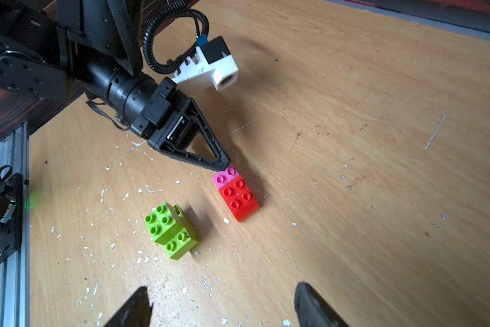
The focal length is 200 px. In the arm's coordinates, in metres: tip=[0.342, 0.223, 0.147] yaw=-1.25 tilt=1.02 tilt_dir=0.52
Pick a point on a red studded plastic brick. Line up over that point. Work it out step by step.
Red studded plastic brick: pixel (242, 202)
Spot straight below the gripper: (258, 302)
Offset right in the image ≈ -0.007 m
Offset up in the image ≈ 0.094 m
Image right, in the arm's axes = (cos(yaw), sin(yaw)) = (cos(-1.25), sin(-1.25)) = (0.315, -0.949)
Image up, in the arm's axes = (-sin(yaw), cos(yaw)) = (0.949, 0.315)
Move = offset right × image right + offset up × image up = -0.007 × (0.315, -0.949) + 0.094 × (0.949, 0.315) = (0.087, 0.036) m
Goal = tip + move = (0.342, 0.223) + (0.087, 0.036) = (0.429, 0.259) m
Length of the move = √(0.087² + 0.036²) = 0.094 m
Lined up before moving (within 0.02 m)? 0.094 ≥ 0.02, so no
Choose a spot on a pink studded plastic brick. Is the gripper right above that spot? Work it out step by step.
Pink studded plastic brick: pixel (225, 176)
Spot straight below the gripper: (258, 302)
Offset right in the image ≈ -0.024 m
Offset up in the image ≈ 0.126 m
Image right, in the arm's axes = (cos(yaw), sin(yaw)) = (cos(-1.25), sin(-1.25)) = (0.315, -0.949)
Image up, in the arm's axes = (-sin(yaw), cos(yaw)) = (0.949, 0.315)
Move = offset right × image right + offset up × image up = -0.024 × (0.315, -0.949) + 0.126 × (0.949, 0.315) = (0.112, 0.062) m
Goal = tip + move = (0.342, 0.223) + (0.112, 0.062) = (0.454, 0.285) m
Length of the move = √(0.112² + 0.062²) = 0.128 m
Lined up (within 0.02 m)? 0.128 ≥ 0.02, so no
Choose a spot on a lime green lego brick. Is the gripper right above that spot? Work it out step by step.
Lime green lego brick: pixel (181, 244)
Spot straight below the gripper: (258, 302)
Offset right in the image ≈ -0.075 m
Offset up in the image ≈ 0.051 m
Image right, in the arm's axes = (cos(yaw), sin(yaw)) = (cos(-1.25), sin(-1.25)) = (0.315, -0.949)
Image up, in the arm's axes = (-sin(yaw), cos(yaw)) = (0.949, 0.315)
Move = offset right × image right + offset up × image up = -0.075 × (0.315, -0.949) + 0.051 × (0.949, 0.315) = (0.025, 0.087) m
Goal = tip + move = (0.342, 0.223) + (0.025, 0.087) = (0.367, 0.310) m
Length of the move = √(0.025² + 0.087²) = 0.091 m
Lined up (within 0.02 m)? 0.091 ≥ 0.02, so no
